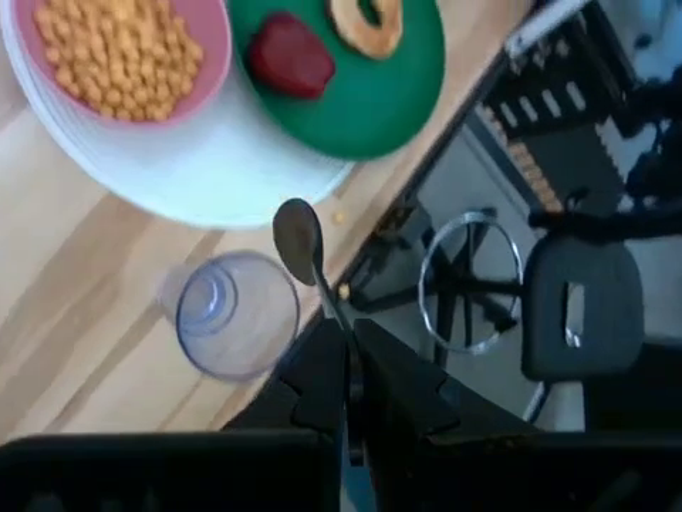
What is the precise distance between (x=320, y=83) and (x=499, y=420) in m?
0.402

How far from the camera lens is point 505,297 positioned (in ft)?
5.309

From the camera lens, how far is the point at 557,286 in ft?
3.505

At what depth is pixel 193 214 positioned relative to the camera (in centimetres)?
42.1

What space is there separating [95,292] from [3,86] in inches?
7.02

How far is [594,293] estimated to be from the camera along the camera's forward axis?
44.75 inches

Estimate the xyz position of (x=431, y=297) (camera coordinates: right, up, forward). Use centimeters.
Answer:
(29.8, -14.1, 157.2)

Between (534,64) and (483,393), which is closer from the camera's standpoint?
(534,64)

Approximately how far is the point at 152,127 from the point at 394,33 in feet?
0.908

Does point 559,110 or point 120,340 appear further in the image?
point 559,110

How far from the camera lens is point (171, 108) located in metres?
0.375

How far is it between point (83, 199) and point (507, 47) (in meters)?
0.562

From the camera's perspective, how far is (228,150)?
436 mm

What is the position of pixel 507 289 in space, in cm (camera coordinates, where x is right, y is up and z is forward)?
(51.0, -10.4, 145.7)

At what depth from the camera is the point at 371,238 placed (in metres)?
0.529

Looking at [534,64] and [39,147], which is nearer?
[39,147]

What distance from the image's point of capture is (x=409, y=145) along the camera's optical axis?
0.556m

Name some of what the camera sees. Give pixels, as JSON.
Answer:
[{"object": "spoon", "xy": [304, 255]}]
